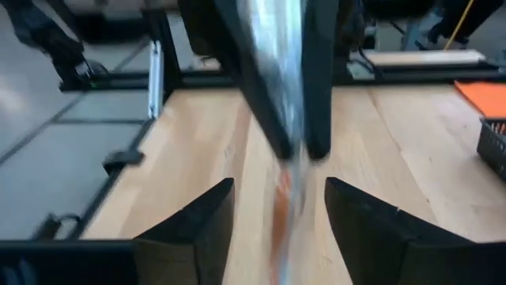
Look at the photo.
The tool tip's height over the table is 18.3cm.
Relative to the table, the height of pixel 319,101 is 22.6cm.
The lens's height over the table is 26.8cm.
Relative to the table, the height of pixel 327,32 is 24.1cm.
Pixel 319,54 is 23.6cm above the table.
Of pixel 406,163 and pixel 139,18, pixel 406,163 is lower.
